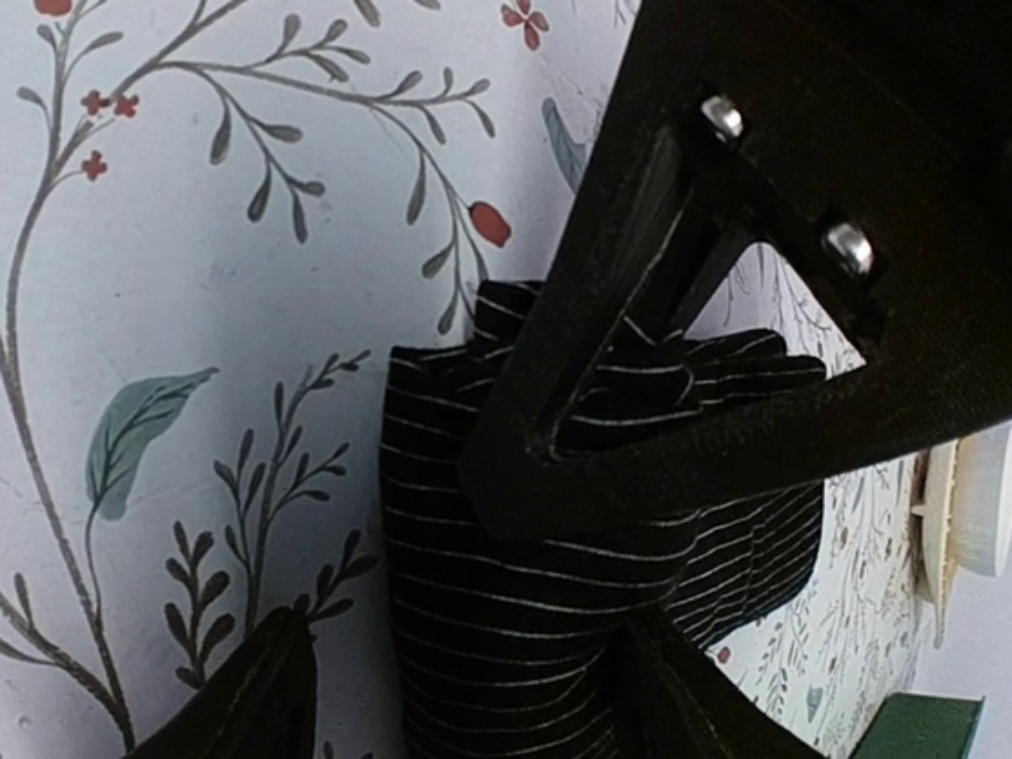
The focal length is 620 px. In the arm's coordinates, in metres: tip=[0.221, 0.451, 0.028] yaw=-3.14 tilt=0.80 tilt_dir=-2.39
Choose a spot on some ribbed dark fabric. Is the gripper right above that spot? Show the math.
Ribbed dark fabric: pixel (506, 627)
Spot straight below the gripper: (462, 635)
Error right in the image ≈ 0.000 m
Error up in the image ≈ 0.005 m
Image right, in the arm's axes = (cos(yaw), sin(yaw)) = (cos(-3.14), sin(-3.14)) = (-1.000, -0.002)
Image up, in the arm's axes = (-sin(yaw), cos(yaw)) = (0.002, -1.000)
Move = error right × image right + error up × image up = 0.000 × (-1.000, -0.002) + 0.005 × (0.002, -1.000) = (0.000, -0.005) m
Goal = tip + move = (0.221, 0.451) + (0.000, -0.005) = (0.221, 0.446) m
Distance to move = √(0.000² + (-0.005)²) = 0.005 m
Lined up (within 0.02 m)? 0.005 < 0.02, so yes
